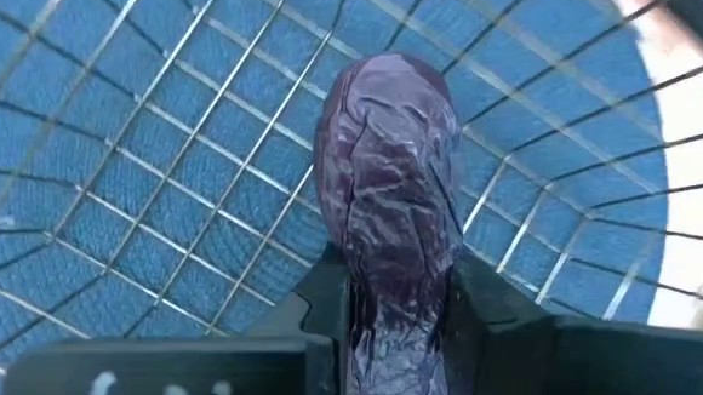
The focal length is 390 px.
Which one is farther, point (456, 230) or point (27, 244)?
point (27, 244)

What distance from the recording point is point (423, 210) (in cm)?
8.6

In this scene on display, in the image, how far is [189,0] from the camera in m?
0.190

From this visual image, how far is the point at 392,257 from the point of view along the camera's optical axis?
0.285ft

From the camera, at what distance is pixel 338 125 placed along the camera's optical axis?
0.090 m

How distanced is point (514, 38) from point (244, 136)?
0.153 m

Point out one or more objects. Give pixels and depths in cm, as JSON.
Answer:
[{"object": "basket", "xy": [169, 178], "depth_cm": 19.1}, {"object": "purple eggplant", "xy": [386, 167], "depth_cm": 8.6}]

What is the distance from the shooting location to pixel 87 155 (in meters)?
0.186

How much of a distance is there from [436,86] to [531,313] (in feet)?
0.170

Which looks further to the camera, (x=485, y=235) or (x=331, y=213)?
(x=485, y=235)

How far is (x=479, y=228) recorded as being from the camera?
21.4 centimetres

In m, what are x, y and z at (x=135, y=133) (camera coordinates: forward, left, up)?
(0.188, 0.106, 0.031)

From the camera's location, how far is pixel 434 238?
86 mm

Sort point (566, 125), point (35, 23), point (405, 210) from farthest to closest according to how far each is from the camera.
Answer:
point (566, 125)
point (35, 23)
point (405, 210)

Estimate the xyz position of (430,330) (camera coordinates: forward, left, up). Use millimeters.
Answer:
(87, -17, -29)

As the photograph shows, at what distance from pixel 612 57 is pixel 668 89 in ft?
0.135

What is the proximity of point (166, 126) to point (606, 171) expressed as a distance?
0.238m

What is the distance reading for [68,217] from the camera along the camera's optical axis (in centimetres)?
18.5
